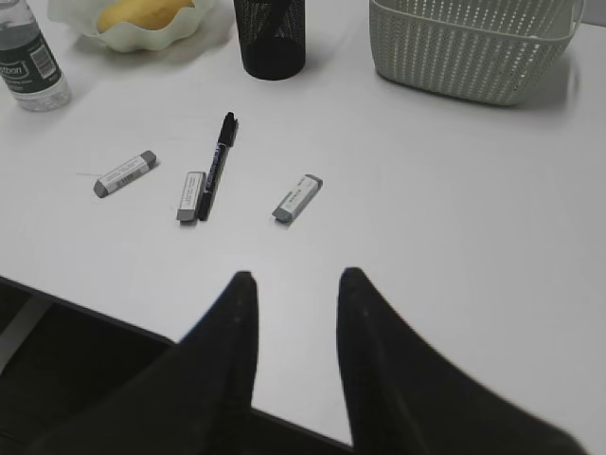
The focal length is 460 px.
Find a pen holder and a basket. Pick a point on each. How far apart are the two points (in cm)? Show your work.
Pen holder: pixel (270, 24), depth ≈ 48.4 cm
Basket: pixel (485, 51), depth ≈ 44.3 cm
Difference in the image plane ≈ 21.1 cm
Depth difference = 48.4 − 44.3 = 4.1 cm
Total distance = √(difference in the image plane² + depth difference²) = √(21.1² + 4.1²) = 21.5 cm
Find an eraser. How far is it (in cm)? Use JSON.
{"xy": [295, 201], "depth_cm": 41.1}
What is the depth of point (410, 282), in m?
0.369
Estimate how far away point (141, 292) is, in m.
0.372
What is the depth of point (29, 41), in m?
0.456
